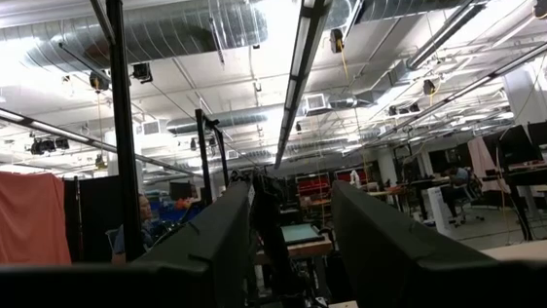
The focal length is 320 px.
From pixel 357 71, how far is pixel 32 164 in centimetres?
535.7

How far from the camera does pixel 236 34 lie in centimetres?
266.1

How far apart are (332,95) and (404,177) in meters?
1.89

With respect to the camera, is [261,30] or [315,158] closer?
[261,30]

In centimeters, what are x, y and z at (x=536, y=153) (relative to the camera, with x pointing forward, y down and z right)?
(348.0, -0.7, 282.6)

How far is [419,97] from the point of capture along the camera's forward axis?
563.4 centimetres

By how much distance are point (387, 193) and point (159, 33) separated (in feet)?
14.39

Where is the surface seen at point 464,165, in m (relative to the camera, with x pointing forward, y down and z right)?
(5.230, 0.179, 3.099)

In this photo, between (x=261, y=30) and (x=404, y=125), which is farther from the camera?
(x=404, y=125)

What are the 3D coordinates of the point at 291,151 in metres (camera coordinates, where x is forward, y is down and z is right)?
(5.723, -0.047, 0.318)

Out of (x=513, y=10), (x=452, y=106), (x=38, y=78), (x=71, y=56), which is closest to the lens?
(x=71, y=56)

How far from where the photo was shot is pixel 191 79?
13.726ft

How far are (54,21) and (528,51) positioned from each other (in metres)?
5.72

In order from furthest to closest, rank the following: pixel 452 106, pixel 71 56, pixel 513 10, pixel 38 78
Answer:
pixel 452 106, pixel 513 10, pixel 38 78, pixel 71 56

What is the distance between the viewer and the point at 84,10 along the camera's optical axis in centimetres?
235.2

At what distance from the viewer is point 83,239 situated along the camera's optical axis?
3.41 metres

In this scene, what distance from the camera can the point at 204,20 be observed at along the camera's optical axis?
97.24 inches

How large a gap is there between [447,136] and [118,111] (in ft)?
19.44

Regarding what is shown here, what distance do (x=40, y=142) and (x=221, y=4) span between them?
4.06 metres

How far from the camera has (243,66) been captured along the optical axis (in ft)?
13.22

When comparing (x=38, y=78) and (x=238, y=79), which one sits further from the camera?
(x=238, y=79)

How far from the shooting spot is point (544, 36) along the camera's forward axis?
4.34 m

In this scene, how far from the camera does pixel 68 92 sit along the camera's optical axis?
12.108ft
